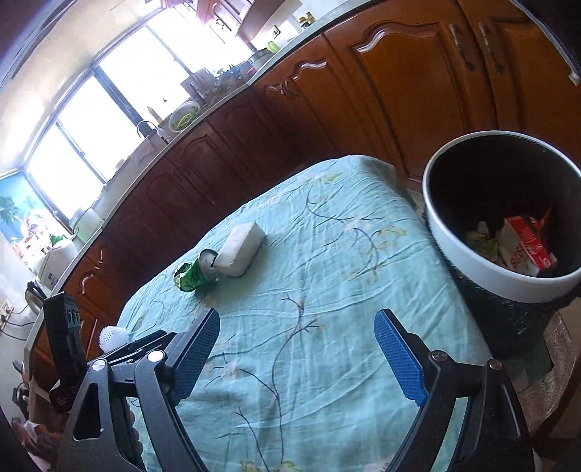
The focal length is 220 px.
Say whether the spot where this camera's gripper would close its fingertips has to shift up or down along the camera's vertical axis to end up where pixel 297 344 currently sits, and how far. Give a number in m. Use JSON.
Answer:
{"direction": "down", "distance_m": 0.047}

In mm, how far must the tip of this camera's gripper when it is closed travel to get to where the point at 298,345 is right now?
71

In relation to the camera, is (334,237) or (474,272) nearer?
(474,272)

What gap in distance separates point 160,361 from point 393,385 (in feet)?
0.447

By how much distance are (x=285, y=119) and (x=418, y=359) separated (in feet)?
4.622

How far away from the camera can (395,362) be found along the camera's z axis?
85 millimetres

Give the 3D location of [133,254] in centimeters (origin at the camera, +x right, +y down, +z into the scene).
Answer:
(-118.5, 3.7, 132.5)

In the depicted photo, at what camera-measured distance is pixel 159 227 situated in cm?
134.4

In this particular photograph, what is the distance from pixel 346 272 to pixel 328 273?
0.068 ft

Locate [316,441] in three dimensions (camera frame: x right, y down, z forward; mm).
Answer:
(15, 137, 115)

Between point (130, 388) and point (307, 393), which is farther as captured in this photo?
point (307, 393)

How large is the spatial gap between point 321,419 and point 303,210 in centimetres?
26.1

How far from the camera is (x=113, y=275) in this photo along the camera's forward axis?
40.35 inches

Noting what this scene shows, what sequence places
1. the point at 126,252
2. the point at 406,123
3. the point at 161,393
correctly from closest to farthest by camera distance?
1. the point at 161,393
2. the point at 406,123
3. the point at 126,252

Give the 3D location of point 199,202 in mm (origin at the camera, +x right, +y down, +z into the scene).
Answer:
(-649, -317, 1394)

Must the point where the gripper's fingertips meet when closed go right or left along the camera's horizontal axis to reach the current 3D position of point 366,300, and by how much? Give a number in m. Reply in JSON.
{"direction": "right", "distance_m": 0.057}

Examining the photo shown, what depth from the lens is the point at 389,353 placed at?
0.092 metres

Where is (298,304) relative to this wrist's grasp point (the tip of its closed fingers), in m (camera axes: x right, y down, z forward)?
(0.002, 0.017, 0.084)

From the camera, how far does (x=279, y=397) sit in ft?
0.516

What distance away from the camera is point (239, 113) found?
1.227m

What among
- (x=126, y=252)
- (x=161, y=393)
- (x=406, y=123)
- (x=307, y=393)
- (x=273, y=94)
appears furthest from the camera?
(x=126, y=252)

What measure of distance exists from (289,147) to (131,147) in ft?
4.873

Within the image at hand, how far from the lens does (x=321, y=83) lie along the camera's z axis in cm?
69.2

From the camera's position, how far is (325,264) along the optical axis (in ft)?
0.741

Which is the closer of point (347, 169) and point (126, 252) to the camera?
point (347, 169)

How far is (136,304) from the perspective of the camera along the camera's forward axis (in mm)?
499

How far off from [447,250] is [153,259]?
1.724 m
